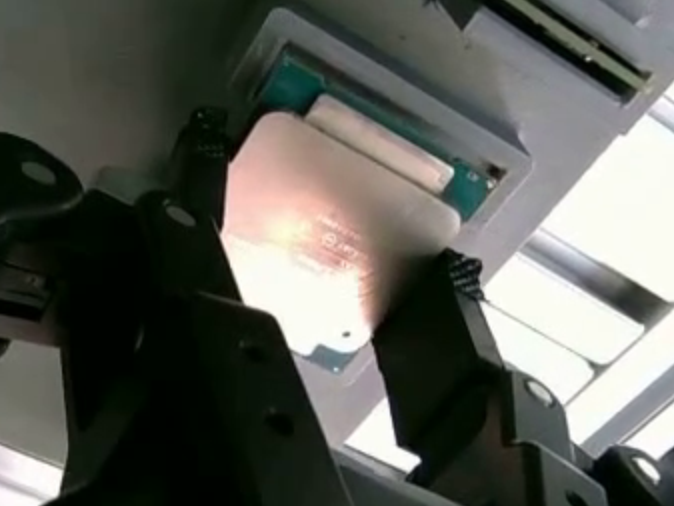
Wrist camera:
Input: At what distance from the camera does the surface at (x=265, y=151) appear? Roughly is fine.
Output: 14 cm.
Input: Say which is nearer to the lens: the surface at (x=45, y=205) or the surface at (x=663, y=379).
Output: The surface at (x=45, y=205).
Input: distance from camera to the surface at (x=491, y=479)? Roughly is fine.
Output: 10 cm.
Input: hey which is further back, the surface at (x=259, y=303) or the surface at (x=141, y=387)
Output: The surface at (x=259, y=303).
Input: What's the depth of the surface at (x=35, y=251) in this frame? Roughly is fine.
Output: 10 cm.
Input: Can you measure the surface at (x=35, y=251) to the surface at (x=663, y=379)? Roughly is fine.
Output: 17 cm.
